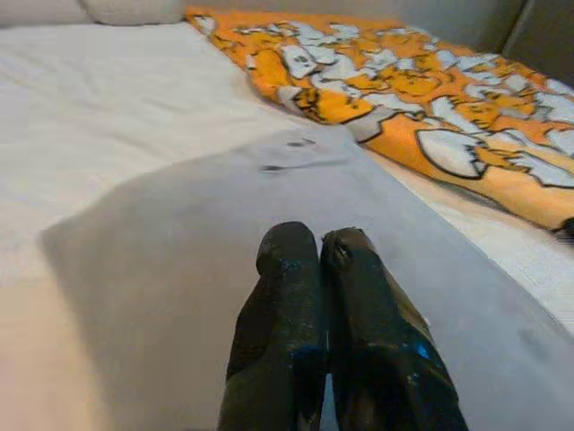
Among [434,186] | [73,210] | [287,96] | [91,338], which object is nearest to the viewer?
[91,338]

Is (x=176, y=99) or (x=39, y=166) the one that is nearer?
(x=39, y=166)

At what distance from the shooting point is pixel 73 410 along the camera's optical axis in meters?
0.24

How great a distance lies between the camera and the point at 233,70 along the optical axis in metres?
0.76

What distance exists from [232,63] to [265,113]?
9.42 inches

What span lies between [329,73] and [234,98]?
232 mm

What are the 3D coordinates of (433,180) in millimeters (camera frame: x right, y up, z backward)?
(206, 52, -526)

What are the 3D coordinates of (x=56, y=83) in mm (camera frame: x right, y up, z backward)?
(-387, 223, -608)

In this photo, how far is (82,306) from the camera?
0.30 metres

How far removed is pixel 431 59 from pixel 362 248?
1057mm

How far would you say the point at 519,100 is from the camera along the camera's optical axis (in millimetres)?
843

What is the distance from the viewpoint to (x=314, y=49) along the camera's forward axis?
0.79m

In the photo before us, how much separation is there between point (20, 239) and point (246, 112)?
37.9 cm

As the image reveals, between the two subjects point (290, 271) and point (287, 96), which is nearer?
point (290, 271)

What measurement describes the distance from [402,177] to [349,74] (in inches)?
14.31

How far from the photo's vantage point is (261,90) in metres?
0.66

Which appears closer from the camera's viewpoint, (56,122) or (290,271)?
(290,271)

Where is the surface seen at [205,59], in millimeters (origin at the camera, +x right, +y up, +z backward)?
(-181, 338, -786)

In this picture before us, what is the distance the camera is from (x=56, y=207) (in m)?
0.38

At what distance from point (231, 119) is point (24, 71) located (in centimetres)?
37.1

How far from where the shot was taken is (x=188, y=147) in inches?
19.95

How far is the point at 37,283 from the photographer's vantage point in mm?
313

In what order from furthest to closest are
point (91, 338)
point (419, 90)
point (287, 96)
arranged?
point (419, 90)
point (287, 96)
point (91, 338)
